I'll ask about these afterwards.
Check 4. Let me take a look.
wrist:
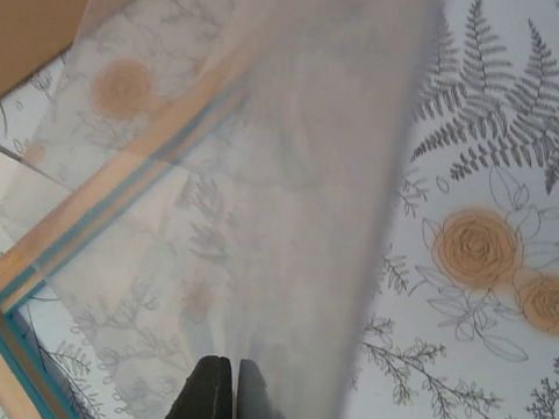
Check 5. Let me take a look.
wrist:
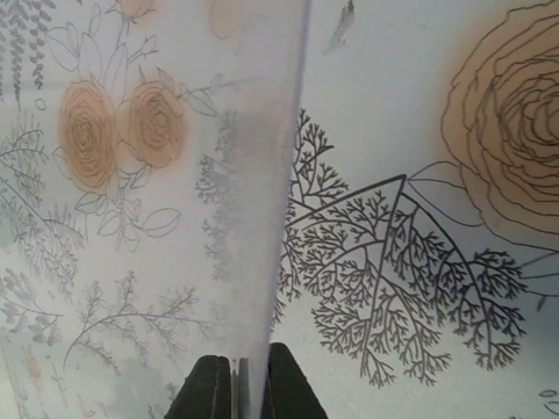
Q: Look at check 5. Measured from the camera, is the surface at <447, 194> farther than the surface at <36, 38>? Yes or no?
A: No.
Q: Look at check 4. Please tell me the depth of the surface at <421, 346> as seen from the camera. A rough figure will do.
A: Around 0.25 m.
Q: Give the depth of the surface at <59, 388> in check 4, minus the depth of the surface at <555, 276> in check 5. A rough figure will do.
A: 0.16 m.
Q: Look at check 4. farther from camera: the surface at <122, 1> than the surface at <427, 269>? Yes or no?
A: Yes.
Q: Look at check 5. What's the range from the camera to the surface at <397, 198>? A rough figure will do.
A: Around 0.10 m.
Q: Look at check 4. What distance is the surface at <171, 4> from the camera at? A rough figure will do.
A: Around 0.30 m.
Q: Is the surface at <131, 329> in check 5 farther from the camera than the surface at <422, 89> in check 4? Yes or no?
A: No.
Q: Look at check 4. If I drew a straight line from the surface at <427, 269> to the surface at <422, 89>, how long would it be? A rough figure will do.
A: Around 0.10 m.
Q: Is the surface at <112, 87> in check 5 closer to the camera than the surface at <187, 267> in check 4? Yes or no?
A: Yes.
